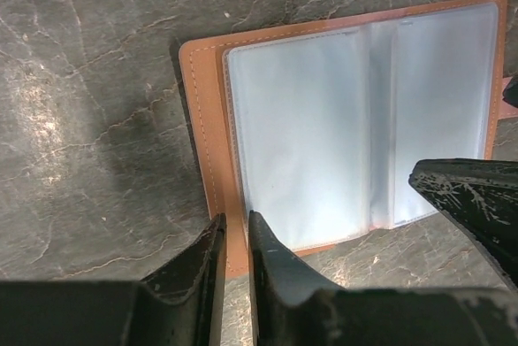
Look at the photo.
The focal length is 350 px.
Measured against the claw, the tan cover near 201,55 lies left.
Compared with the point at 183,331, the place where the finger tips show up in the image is higher.
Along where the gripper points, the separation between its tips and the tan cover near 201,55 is 0.04 meters.
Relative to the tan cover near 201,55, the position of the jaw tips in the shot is lower.
